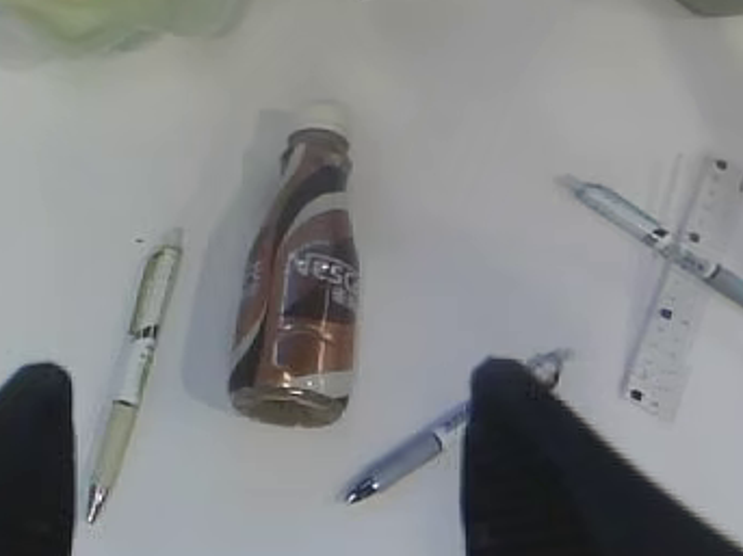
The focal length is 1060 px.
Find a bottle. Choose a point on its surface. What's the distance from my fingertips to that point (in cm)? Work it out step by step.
Where the fingertips would meet: at (270, 436), depth ≈ 12.0 cm
Bottle: at (297, 286), depth ≈ 49.6 cm
Forward = object depth - fingertip depth = 49.6 - 12.0 = 37.6 cm
Right of the fingertips ≈ 2.0 cm
Down from the fingertips ≈ 2.9 cm
Distance = √(forward² + right² + down²) = √(37.6² + 2.0² + 2.9²) = 37.8 cm
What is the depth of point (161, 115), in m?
0.584
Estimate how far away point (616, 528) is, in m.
0.083
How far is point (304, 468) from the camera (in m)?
0.516
